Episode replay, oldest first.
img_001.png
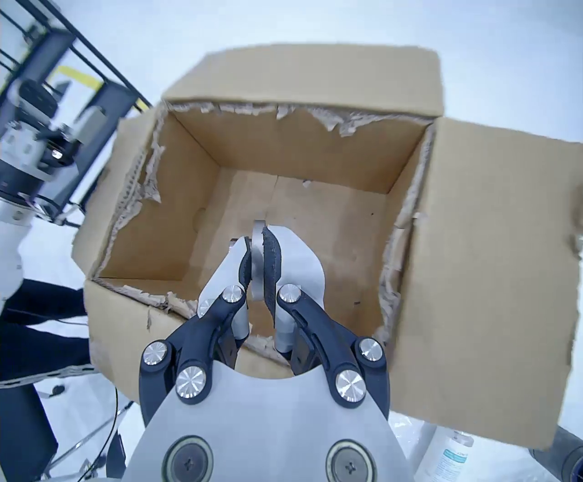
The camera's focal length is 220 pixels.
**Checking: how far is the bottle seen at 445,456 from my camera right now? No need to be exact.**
0.24 m

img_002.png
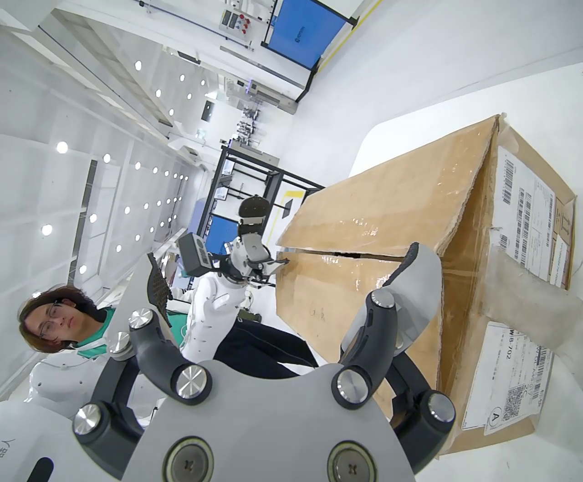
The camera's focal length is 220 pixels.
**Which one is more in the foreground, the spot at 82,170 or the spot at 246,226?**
The spot at 246,226

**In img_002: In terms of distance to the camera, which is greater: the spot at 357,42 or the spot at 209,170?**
The spot at 209,170

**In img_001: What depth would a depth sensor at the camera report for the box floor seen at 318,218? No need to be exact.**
0.34 m

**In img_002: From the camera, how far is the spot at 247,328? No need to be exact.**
1.07 m

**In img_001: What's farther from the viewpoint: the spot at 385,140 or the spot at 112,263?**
The spot at 112,263

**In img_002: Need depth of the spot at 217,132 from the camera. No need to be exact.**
5.56 m

